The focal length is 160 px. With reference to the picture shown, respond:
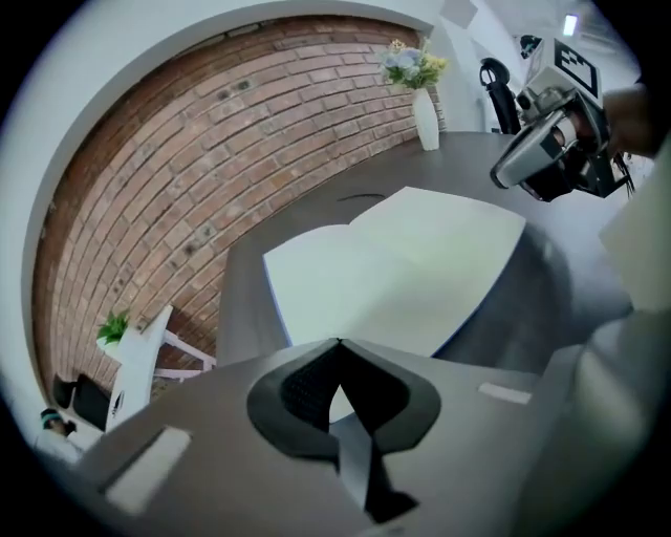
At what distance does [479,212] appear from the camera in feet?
0.537

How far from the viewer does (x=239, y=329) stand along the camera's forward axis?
7.99 inches

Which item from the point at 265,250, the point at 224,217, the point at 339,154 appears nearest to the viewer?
the point at 265,250

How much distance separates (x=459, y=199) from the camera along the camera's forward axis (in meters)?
0.197

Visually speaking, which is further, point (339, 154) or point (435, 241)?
point (339, 154)

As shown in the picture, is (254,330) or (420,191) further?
(420,191)

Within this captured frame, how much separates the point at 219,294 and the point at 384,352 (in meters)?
0.683

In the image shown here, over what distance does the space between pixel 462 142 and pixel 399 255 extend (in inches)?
25.15

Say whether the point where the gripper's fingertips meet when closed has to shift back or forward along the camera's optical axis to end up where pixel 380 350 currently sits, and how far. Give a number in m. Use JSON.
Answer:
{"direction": "back", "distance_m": 0.020}

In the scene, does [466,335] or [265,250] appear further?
[265,250]

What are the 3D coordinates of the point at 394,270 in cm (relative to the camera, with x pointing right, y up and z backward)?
(6.2, -0.4, -16.8)

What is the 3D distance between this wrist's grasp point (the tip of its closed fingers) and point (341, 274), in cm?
9.4

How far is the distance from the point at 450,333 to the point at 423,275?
0.210 feet

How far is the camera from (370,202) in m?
0.306

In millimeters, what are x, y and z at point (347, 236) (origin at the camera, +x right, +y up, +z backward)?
(15, 46, -242)

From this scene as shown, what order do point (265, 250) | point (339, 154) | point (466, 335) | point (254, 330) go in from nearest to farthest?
1. point (466, 335)
2. point (254, 330)
3. point (265, 250)
4. point (339, 154)

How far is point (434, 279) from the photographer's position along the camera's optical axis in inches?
5.63

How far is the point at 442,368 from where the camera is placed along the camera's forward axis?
58mm

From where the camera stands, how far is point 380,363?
74 mm

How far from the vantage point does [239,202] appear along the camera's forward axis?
453mm

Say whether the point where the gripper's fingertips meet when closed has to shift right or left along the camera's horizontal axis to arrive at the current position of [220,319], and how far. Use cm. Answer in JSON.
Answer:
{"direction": "left", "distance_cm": 21.8}

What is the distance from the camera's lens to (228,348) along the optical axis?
18.5cm

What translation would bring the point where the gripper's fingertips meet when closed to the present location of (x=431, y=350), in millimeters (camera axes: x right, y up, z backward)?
(67, -14, 2)

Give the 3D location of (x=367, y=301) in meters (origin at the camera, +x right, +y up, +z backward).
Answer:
(0.030, -0.035, -0.156)

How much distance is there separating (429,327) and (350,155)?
66.3 cm

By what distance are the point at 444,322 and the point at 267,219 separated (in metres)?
0.561

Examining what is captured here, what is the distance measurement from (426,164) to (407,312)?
0.419 meters
